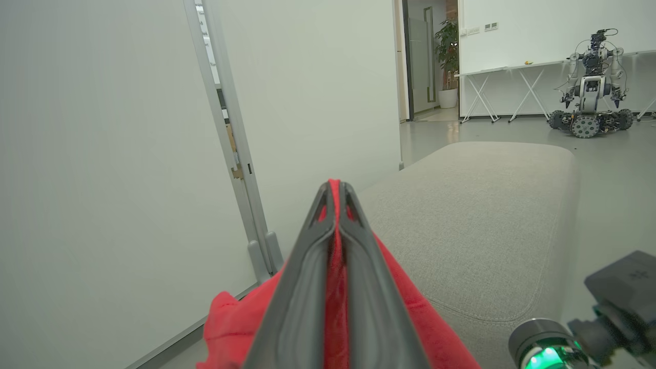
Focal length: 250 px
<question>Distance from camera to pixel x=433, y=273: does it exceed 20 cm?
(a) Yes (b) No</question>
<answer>a</answer>
